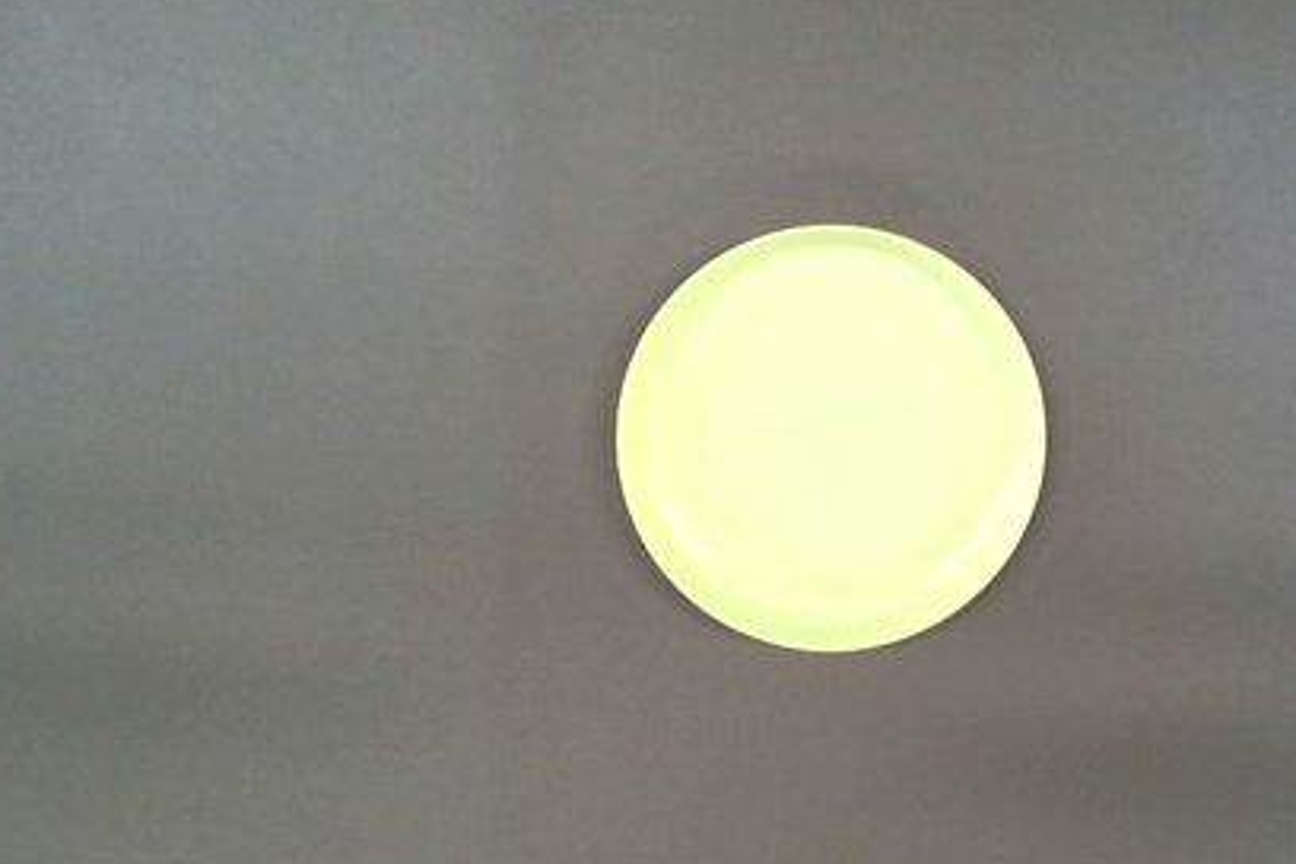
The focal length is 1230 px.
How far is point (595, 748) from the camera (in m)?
0.572
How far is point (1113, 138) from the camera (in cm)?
52.5
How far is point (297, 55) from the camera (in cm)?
50.9
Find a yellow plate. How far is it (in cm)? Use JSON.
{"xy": [830, 427], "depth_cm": 54.3}
